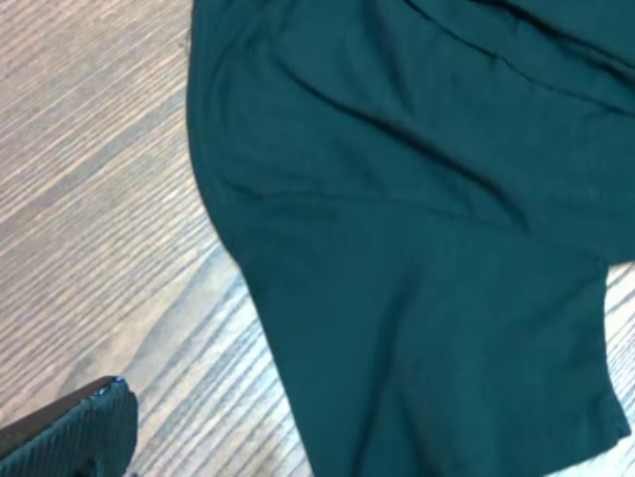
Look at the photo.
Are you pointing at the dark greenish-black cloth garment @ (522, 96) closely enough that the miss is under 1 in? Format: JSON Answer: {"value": false}
